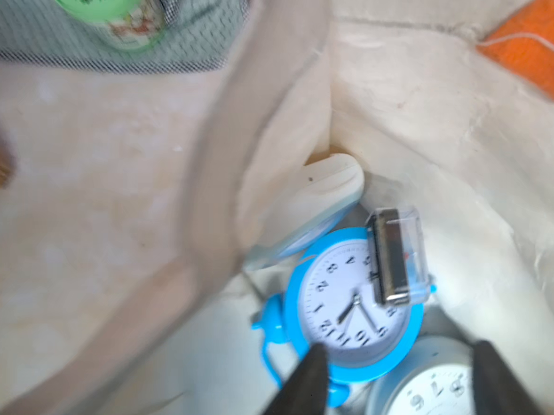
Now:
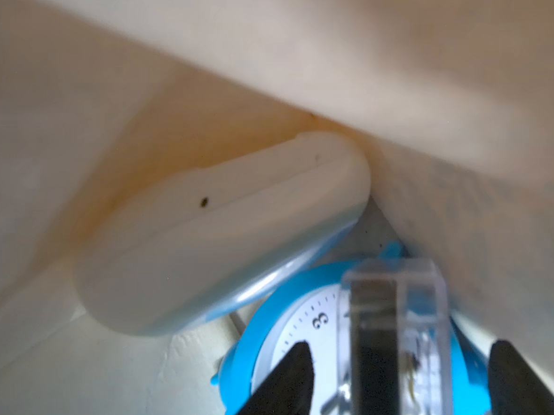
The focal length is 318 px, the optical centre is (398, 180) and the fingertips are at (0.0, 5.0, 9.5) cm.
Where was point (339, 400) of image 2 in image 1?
[353, 306]
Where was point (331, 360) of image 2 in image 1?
[342, 289]
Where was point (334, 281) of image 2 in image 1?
[340, 241]
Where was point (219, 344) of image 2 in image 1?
[251, 305]
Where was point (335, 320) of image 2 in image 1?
[342, 266]
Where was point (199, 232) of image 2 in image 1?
[307, 194]
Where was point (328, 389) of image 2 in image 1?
[342, 306]
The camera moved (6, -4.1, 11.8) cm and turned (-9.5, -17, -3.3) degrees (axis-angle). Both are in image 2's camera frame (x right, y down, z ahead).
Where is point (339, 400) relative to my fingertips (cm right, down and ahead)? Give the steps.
In image 1: (353, 306)
Lens distortion: small
With the camera's turn undone = (353, 306) rotated by (9.5, 17, 3.3) degrees = (443, 248)
Shift in y = 248 - 400 = -152 px
Pixels from centre = 248 - 180 = 68 px
Depth = (focal length × move down - pixels from centre × move ahead) / shift = (318 × (-4.1) - 68 × 11.8) / (-152) = (-1303.8 - 802.4) / (-152) = -2106.2 / (-152) = 13.9 cm
Right of the camera ≈ -2.6 cm
Down from the camera ≈ 9.1 cm
Offset = (right, down, depth) - fingertips = (-2.6, 9.1, 13.9) - (0.0, 5.0, 9.5) = (-2.6, 4.1, 4.4) cm
Between the fingers? no
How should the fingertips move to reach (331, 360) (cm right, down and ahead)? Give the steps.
In image 1: (342, 289)
Lens distortion: small
With the camera's turn undone = (342, 289) rotated by (9.5, 17, 3.3) degrees = (433, 231)
Shift in y = 231 - 360 = -129 px
Pixels from centre = 231 - 180 = 51 px
Depth = (focal length × move down - pixels from centre × move ahead) / shift = (318 × (-4.1) - 51 × 11.8) / (-129) = (-1303.8 - 601.8) / (-129) = -1905.6 / (-129) = 14.8 cm
Right of the camera ≈ -3.1 cm
Down from the camera ≈ 7.9 cm
Offset = (right, down, depth) - fingertips = (-3.1, 7.9, 14.8) - (0.0, 5.0, 9.5) = (-3.1, 2.9, 5.3) cm
Between the fingers? no
